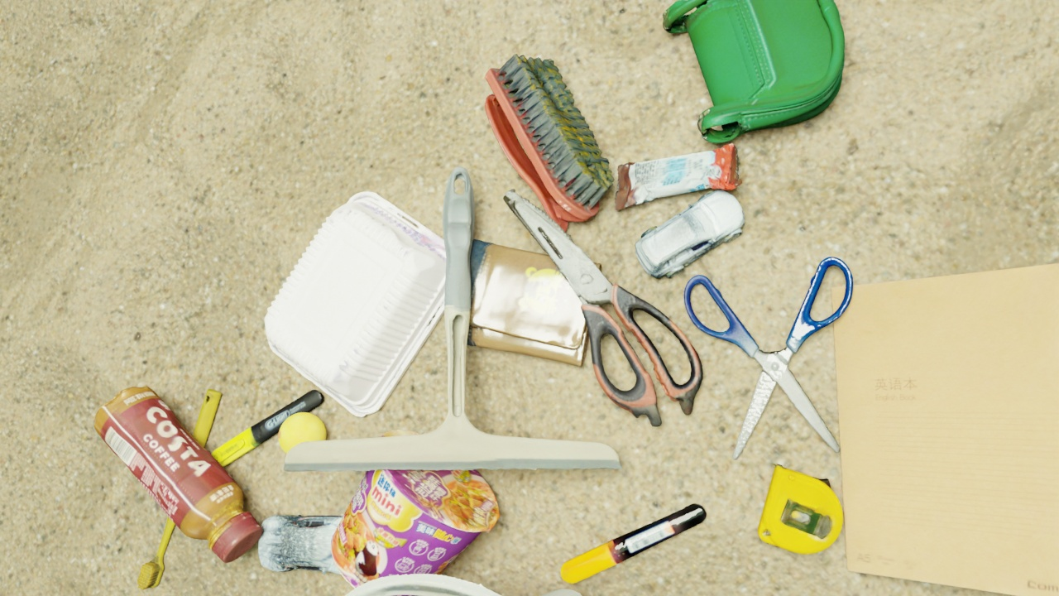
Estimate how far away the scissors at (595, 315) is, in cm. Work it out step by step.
Opposite edges: (504, 199), (696, 393)
True size across the view ≈ 21.6 cm
Size in pixels = √((696 - 504)² + (393 - 199)²) = 273 px
Focal length ≈ 760 px
Distance = focal length × true size / size in pixels = 760 × 21.6 / 273 = 60.1 cm
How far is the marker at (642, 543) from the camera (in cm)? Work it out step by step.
Opposite edges: (561, 576), (704, 509)
True size across the view ≈ 12.3 cm
Size in pixels = √((704 - 561)² + (576 - 509)²) = 158 px
Distance = focal length × true size / size in pixels = 760 × 12.3 / 158 = 59.2 cm
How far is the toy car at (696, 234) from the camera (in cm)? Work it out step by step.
Opposite edges: (641, 265), (740, 203)
True size across the view ≈ 9.3 cm
Size in pixels = √((740 - 641)² + (265 - 203)²) = 117 px
Distance = focal length × true size / size in pixels = 760 × 9.3 / 117 = 60.4 cm
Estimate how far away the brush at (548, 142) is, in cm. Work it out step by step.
Opposite edges: (506, 61), (591, 218)
True size across the view ≈ 14.8 cm
Size in pixels = √((591 - 506)² + (218 - 61)²) = 179 px
Distance = focal length × true size / size in pixels = 760 × 14.8 / 179 = 62.8 cm
